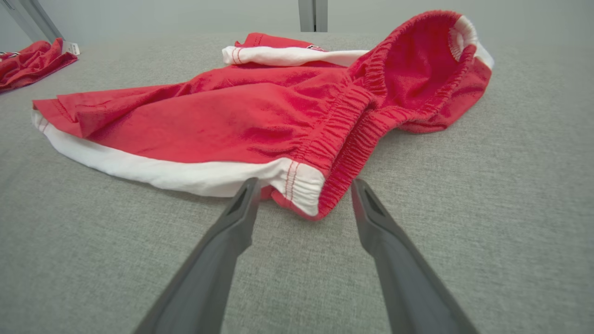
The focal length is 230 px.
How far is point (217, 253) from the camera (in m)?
0.071
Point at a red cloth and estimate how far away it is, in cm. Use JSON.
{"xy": [52, 59], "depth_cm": 34.7}
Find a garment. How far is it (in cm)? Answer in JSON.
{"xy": [281, 118], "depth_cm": 13.6}
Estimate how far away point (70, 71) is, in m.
0.335
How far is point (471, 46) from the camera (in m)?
0.145
